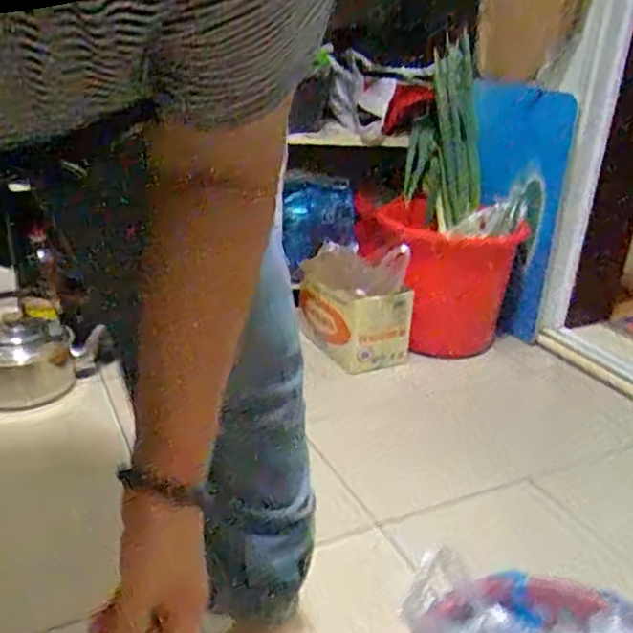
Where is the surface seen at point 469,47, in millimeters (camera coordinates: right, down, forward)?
(364, -638, 1552)

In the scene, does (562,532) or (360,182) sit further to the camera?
(360,182)

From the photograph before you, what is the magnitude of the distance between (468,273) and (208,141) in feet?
3.817

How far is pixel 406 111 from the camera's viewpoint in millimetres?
1655

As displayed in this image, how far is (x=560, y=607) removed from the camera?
564 millimetres

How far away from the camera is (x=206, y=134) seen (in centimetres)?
47.1

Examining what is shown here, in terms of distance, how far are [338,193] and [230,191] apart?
1.175 metres

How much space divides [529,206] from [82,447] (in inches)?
42.95

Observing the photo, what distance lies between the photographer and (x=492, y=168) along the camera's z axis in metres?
1.585

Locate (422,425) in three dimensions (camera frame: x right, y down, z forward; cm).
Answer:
(24.6, 25.3, 152.6)

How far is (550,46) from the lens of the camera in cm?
146.9

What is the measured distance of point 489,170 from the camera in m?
1.593

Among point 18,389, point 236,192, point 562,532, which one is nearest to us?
point 236,192

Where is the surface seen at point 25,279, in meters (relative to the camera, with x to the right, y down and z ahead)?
(-0.574, -0.073, 1.290)

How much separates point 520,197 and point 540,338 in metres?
0.332

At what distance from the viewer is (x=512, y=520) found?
4.006 ft

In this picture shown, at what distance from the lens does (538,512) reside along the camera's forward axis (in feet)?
3.832

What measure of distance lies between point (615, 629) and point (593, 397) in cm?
86.8

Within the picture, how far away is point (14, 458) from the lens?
1214mm

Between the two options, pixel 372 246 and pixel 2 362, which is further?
pixel 372 246

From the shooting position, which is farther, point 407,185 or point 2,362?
point 407,185

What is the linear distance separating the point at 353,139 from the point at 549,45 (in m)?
0.484

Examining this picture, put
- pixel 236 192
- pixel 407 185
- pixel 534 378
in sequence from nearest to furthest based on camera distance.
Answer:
pixel 236 192 → pixel 534 378 → pixel 407 185
